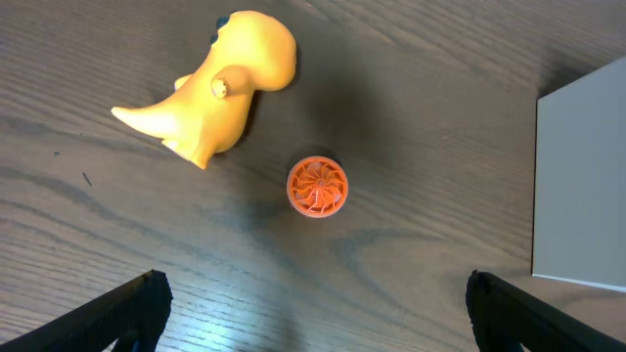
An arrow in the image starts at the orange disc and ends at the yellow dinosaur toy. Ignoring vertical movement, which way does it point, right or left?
left
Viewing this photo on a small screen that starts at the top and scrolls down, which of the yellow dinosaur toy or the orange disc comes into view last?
the orange disc
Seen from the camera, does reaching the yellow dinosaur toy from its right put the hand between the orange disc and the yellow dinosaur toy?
yes
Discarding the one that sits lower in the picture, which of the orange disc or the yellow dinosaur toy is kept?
the yellow dinosaur toy
